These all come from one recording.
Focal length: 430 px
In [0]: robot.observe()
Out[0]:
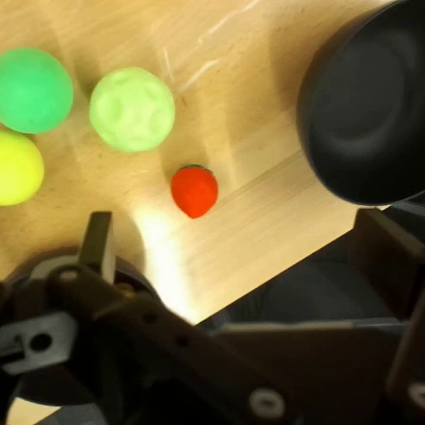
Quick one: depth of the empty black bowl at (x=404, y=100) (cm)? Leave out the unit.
39.6
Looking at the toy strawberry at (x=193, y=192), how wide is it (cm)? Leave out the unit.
4.1
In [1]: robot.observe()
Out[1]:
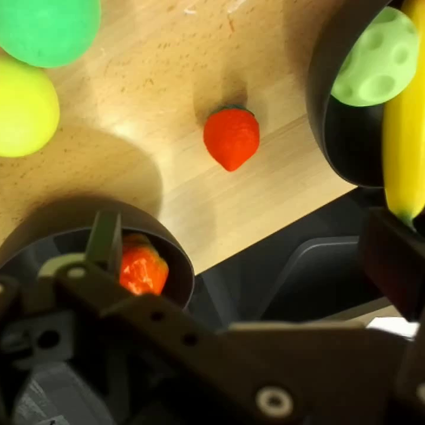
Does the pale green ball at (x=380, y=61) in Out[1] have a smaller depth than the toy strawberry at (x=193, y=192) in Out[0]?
yes
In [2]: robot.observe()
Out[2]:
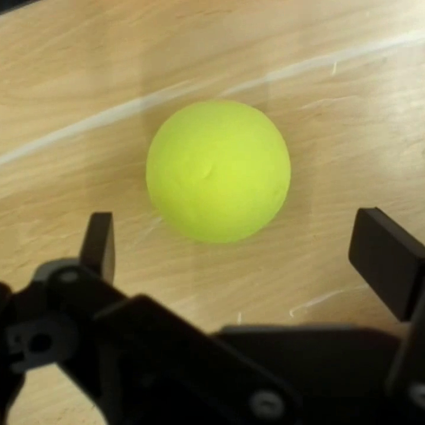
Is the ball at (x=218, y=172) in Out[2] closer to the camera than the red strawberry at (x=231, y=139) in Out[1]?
yes
